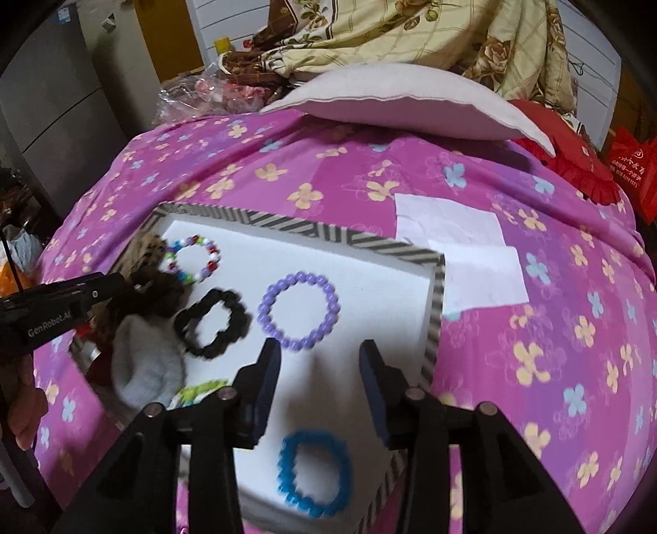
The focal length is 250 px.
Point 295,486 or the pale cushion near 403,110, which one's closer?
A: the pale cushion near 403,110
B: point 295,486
B
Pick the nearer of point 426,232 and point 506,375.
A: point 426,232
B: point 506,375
B
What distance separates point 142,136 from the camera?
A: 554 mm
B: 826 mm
A
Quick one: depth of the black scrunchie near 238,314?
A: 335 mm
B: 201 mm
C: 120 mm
B
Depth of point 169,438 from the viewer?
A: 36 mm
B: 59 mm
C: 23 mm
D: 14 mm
B
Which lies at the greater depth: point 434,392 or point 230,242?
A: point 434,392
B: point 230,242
B
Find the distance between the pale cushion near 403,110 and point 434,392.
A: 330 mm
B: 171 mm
A
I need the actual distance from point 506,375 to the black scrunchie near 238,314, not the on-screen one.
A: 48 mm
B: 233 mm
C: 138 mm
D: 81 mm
B
